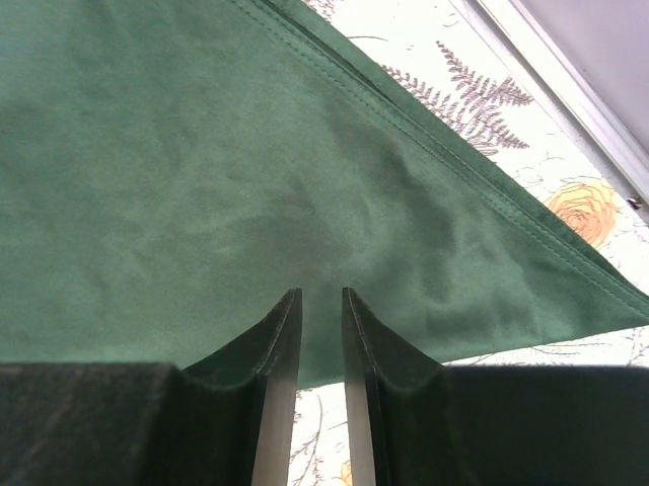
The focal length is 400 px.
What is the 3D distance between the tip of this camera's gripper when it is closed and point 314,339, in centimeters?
4.7

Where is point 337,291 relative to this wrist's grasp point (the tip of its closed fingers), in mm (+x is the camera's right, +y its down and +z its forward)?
(7, 1, 36)

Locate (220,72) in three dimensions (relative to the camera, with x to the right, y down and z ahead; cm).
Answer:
(-4.1, -6.9, 15.6)

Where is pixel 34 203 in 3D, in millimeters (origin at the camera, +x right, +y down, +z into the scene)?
(-120, -18, 164)

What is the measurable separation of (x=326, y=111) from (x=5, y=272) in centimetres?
15.4

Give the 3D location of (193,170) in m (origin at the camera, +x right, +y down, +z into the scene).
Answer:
(-0.055, -0.032, 0.165)

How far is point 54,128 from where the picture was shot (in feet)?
0.513

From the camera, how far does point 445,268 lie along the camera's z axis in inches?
7.32

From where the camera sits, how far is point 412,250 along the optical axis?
183 mm

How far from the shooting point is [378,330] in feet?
0.333

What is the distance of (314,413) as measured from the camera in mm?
205

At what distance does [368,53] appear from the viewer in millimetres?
160

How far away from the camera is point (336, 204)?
0.574 feet

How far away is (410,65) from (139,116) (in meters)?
0.112

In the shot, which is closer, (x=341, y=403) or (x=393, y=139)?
(x=393, y=139)

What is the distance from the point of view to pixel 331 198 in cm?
17.4

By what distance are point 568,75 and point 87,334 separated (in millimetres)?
243

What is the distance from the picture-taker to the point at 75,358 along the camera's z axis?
184 millimetres

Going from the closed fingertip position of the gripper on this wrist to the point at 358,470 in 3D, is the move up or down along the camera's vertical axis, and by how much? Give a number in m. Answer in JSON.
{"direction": "down", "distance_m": 0.036}

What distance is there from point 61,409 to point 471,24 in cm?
18.6

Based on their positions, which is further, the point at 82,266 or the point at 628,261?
the point at 628,261

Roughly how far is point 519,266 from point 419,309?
5.1 centimetres

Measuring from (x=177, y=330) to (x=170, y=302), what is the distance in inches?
0.58

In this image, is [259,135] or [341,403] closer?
[259,135]

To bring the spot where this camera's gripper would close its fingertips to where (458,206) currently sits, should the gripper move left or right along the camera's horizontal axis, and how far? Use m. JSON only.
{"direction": "right", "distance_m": 0.061}
